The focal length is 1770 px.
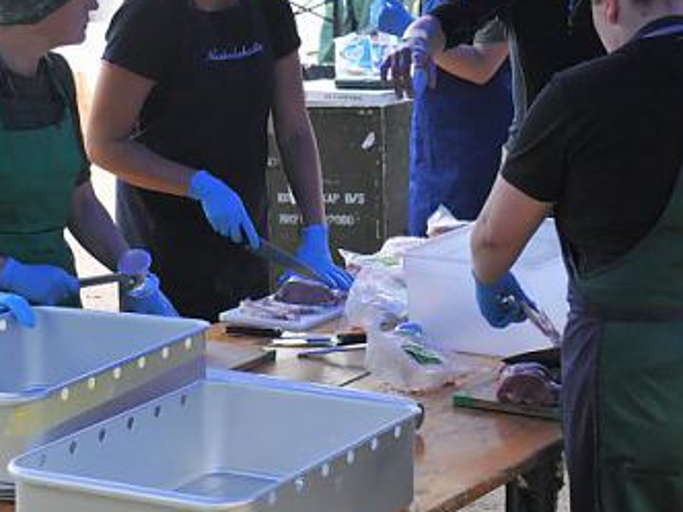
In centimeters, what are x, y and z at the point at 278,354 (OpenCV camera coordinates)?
(-13, 20, 356)

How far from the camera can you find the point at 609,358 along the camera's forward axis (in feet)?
9.00

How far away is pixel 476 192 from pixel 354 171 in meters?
1.78

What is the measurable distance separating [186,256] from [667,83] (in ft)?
5.25

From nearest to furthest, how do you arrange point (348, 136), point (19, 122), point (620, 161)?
point (620, 161) < point (19, 122) < point (348, 136)

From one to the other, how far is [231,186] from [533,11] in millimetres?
811

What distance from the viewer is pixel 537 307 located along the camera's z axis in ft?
11.4

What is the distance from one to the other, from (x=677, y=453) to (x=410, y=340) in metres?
0.78

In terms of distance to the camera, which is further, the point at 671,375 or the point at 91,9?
the point at 91,9

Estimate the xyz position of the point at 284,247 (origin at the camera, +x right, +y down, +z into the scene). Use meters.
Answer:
(-0.22, -0.03, 6.85)

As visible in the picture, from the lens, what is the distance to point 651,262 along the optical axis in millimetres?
2711

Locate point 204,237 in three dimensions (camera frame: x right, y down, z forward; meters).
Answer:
(-0.31, -0.04, 4.02)

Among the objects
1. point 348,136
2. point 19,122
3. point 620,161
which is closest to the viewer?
point 620,161

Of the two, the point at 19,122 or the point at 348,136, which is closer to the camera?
the point at 19,122

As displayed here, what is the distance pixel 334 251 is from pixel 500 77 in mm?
2013

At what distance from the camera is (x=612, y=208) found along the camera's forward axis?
107 inches

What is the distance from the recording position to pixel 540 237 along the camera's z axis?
369 cm

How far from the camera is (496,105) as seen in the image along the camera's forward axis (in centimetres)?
500

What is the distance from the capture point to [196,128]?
155 inches

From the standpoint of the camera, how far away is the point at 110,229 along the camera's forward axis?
12.5ft

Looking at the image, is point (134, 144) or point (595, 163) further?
point (134, 144)

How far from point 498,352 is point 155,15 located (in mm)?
1045

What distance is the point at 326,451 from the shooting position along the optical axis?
2733 mm
